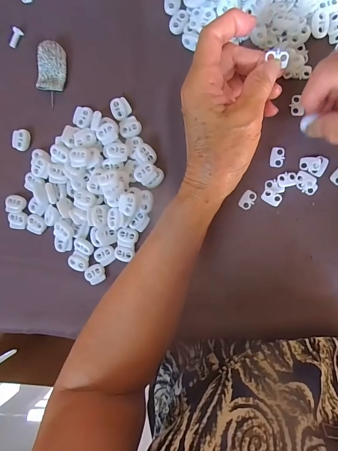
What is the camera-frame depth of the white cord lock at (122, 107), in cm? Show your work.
Edge pixels: (114, 98), (125, 118)
Real size across the view ~ 2.3 cm
Size in pixels = sqrt((125 - 114)**2 + (118 - 98)**2) = 23 px
Focal length ~ 290 px
Distance = focal length * real size / size in pixels = 290 * 2.3 / 23 = 29.0 cm
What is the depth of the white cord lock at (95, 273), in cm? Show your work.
Edge pixels: (85, 279), (105, 269)
Real size across the view ~ 2.3 cm
Size in pixels = sqrt((105 - 85)**2 + (279 - 269)**2) = 22 px
Distance = focal length * real size / size in pixels = 290 * 2.3 / 22 = 30.3 cm
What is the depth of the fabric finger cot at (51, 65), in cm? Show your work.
Edge pixels: (51, 40), (50, 91)
Real size across the view ~ 5.2 cm
Size in pixels = sqrt((51 - 50)**2 + (91 - 40)**2) = 51 px
Distance = focal length * real size / size in pixels = 290 * 5.2 / 51 = 29.6 cm
